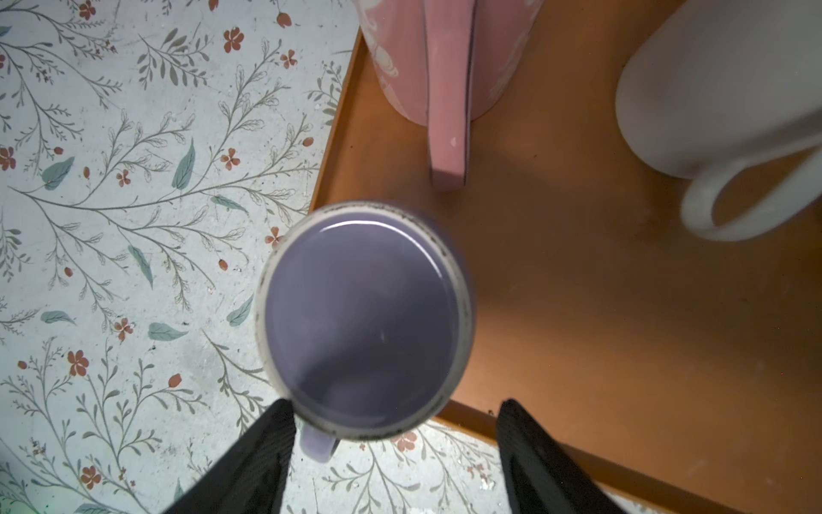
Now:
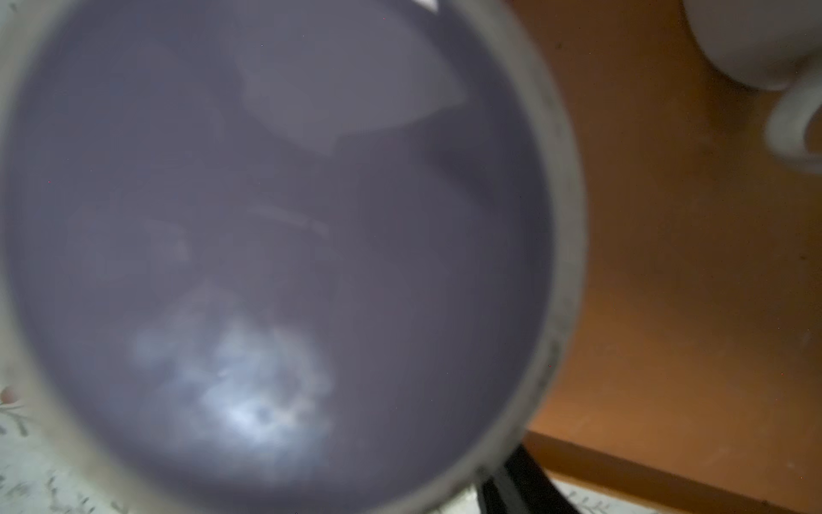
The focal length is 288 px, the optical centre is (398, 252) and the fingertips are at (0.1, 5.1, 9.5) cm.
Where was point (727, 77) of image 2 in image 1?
[657, 170]
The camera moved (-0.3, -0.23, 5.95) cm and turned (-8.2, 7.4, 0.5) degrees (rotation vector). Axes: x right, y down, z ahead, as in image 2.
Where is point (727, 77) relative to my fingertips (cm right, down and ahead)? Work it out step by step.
In image 1: (657, 170)
Lens distortion: small
With the camera's turn undone = (657, 170) rotated by (8.2, -7.4, -0.5) degrees = (606, 132)
Shift in x = 606 - 727 = -121 px
Pixels from centre = 606 - 398 = 208 px
Depth = (focal length * move right - pixels from centre * move ahead) / shift = (288 * (-0.3) - 208 * 5.95) / (-121) = (-86.4 - 1237.6) / (-121) = -1324 / (-121) = 10.9 cm
Right of the camera ≈ 12.5 cm
Down from the camera ≈ -6.1 cm
Offset = (right, down, depth) - fingertips = (12.5, -6.1, 10.9) - (0.1, 5.1, 9.5) = (12.4, -11.2, 1.4) cm
Would the fingertips close on that exact spot? no
